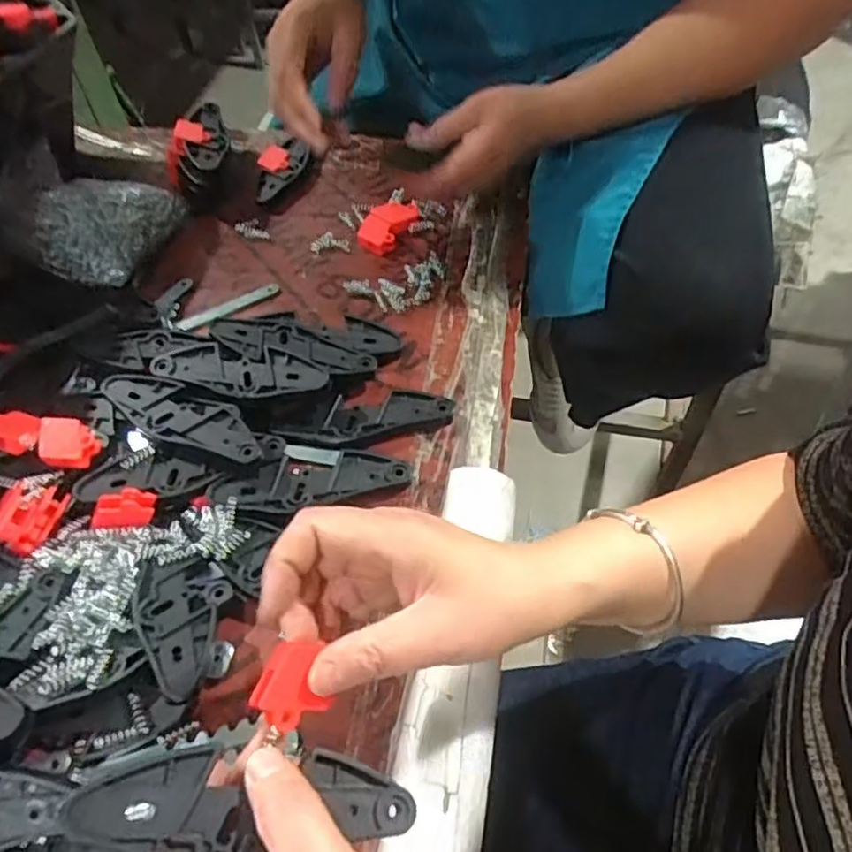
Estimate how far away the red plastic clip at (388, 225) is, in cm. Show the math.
Opposite edges: (412, 201), (370, 252)
Real size ≈ 5.8 cm
Apparent size = √((412 − 370)² + (252 − 201)²) = 66 px
Focal length ≈ 670 px
Depth = focal length × real size ÷ apparent size = 670 × 5.8 ÷ 66 = 58.9 cm
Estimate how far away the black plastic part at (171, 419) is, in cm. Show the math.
Opposite edges: (100, 393), (257, 441)
Real size ≈ 10.9 cm
Apparent size = √((257 − 100)² + (441 − 393)²) = 164 px
Depth = focal length × real size ÷ apparent size = 670 × 10.9 ÷ 164 = 44.5 cm
